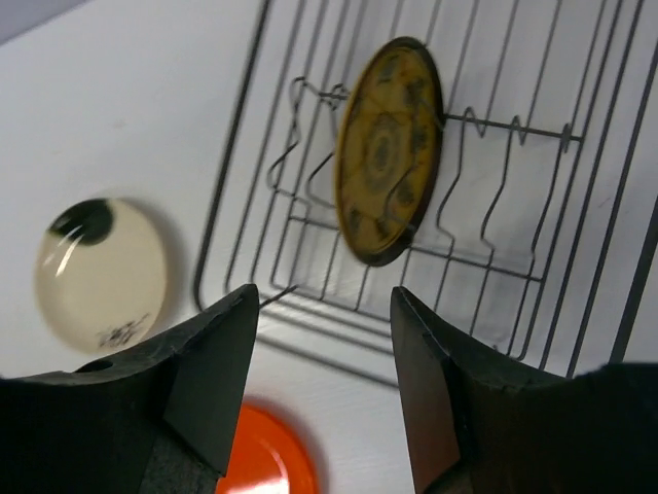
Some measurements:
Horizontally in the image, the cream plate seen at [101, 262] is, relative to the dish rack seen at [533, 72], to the left.
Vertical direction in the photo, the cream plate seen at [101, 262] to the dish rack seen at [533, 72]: up.
